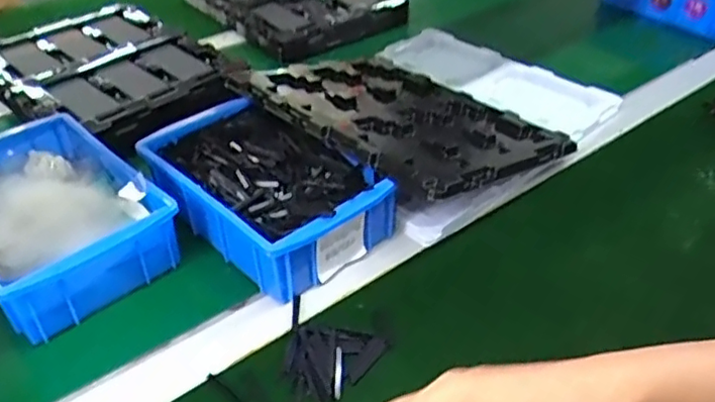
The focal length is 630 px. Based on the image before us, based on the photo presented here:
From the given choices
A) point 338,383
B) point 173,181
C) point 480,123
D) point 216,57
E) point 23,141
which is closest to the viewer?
point 338,383

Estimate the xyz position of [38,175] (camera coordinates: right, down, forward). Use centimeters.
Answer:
(-27.1, -2.2, 53.2)

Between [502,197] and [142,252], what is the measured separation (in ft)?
1.066

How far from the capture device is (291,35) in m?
0.836

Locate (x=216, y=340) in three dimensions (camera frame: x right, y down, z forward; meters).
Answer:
(-0.101, 0.100, 0.447)

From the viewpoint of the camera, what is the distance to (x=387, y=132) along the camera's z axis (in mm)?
569

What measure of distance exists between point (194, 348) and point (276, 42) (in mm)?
492

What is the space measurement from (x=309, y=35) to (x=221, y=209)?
454 mm

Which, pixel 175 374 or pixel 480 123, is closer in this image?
pixel 175 374

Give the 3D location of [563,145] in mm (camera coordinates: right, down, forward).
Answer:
(198, -53, 602)

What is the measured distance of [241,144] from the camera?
539 mm

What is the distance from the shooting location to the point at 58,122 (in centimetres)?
57.3

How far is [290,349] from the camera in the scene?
1.411 feet

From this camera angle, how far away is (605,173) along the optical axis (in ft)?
2.006

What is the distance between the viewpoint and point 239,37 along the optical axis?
0.870 metres

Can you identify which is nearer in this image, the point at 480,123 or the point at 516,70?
the point at 480,123

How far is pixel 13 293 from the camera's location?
0.413 meters

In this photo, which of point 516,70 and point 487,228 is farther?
point 516,70

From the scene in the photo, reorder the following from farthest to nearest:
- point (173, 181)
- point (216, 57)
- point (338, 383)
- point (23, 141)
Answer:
point (216, 57)
point (23, 141)
point (173, 181)
point (338, 383)

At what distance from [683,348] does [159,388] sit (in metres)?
0.316

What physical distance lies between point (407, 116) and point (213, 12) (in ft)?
1.380

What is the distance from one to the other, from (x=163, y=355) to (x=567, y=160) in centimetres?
41.1

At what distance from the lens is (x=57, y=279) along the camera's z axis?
427 millimetres
